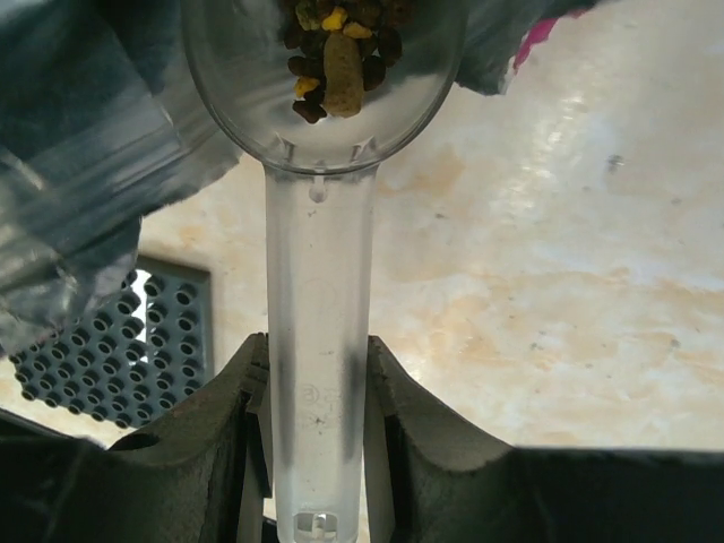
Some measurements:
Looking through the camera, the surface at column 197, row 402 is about 8.9 centimetres away.
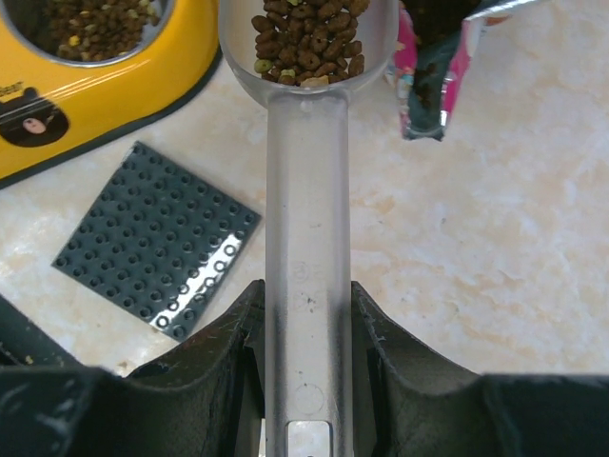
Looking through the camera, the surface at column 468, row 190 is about 38.7 centimetres away.
